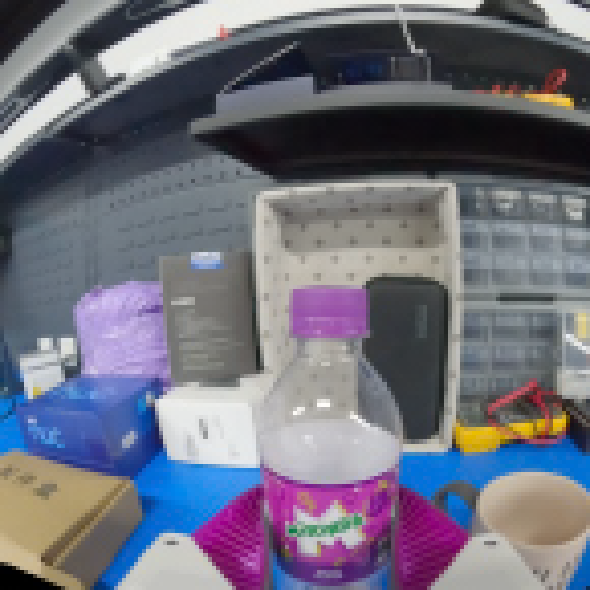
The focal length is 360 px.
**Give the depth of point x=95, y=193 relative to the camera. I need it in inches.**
33.8

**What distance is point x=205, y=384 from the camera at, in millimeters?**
506

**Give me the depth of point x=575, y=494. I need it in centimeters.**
16.5

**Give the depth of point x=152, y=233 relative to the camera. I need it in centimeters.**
80.4

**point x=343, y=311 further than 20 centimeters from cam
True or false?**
False

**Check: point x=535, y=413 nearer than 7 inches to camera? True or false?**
False

